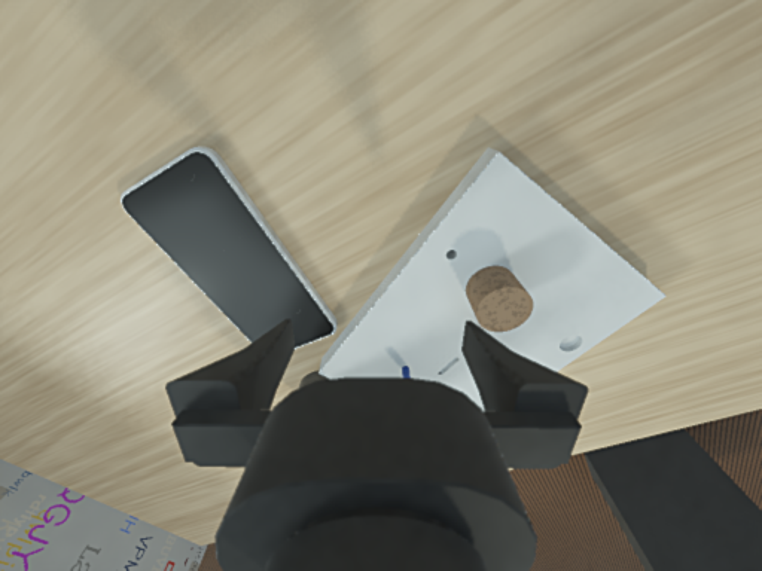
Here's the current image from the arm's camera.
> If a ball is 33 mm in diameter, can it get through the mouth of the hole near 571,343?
no
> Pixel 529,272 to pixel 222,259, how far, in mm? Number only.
204
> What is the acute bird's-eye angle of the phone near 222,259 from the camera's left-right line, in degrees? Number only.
64
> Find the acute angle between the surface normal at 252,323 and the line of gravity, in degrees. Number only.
0
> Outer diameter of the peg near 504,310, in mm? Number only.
33
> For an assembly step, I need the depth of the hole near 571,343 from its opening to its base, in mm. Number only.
5
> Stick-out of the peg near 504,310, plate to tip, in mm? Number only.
26
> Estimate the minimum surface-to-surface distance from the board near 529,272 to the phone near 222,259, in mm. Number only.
7
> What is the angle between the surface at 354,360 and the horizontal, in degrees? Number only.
0
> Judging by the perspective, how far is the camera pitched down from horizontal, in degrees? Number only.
58
